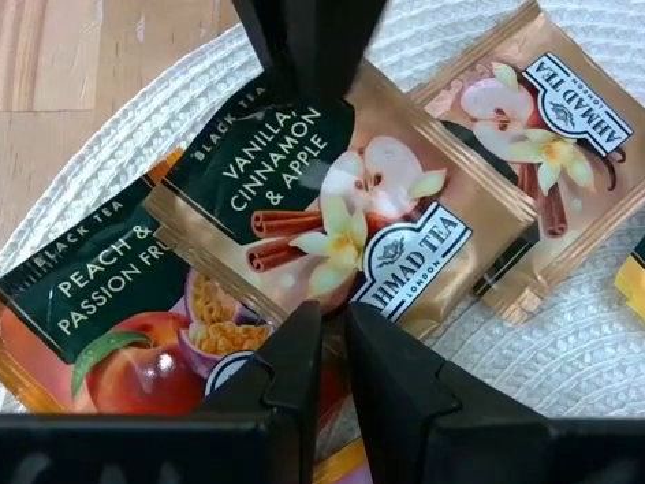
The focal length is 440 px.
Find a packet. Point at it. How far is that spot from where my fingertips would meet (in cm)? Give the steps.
Where the fingertips would meet: pixel (342, 327), depth ≈ 11.0 cm
Packet: pixel (524, 97), depth ≈ 10.9 cm
Forward = object depth − fingertip depth = 10.9 − 11.0 = -0.1 cm
Right of the fingertips ≈ 4.5 cm
Down from the fingertips ≈ -5.7 cm
Straight-line distance = √(forward² + right² + down²) = √((-0.1)² + 4.5² + (-5.7)²) = 7.3 cm
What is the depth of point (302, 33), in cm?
8.8
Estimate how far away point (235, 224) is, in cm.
10.1
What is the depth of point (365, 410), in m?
0.09
